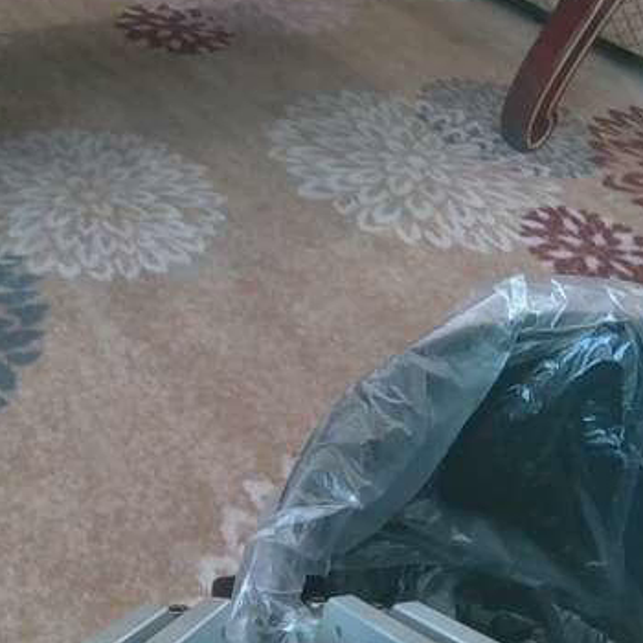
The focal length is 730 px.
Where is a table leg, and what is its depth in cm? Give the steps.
Location: (557, 65)
Endpoints: (536, 37), (581, 62)
Span in pixels = sqrt((581 - 536)^2 + (62 - 37)^2) = 51 px
Physical span: about 7.7 cm
Depth = focal length * physical span / span in pixels = 730 * 7.7 / 51 = 110.2 cm
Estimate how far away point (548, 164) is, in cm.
114.1
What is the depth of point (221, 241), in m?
0.873
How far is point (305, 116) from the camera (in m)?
1.124
